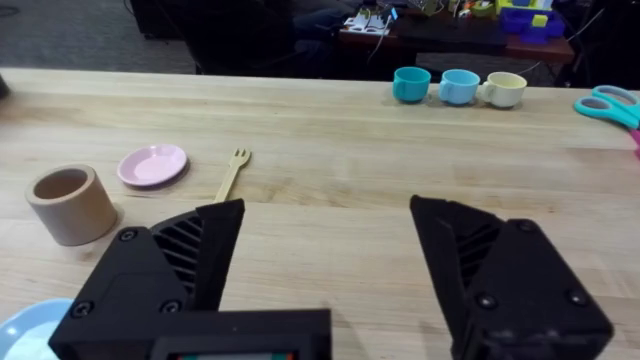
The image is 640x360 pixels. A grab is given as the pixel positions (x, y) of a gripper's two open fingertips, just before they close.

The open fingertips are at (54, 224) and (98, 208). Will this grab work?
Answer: No

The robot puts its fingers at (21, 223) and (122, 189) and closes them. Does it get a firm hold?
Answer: Yes

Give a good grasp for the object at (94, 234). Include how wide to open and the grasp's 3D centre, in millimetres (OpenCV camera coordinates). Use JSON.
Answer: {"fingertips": [[29, 228], [117, 187]], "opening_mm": 81, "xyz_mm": [-245, 32, 361]}

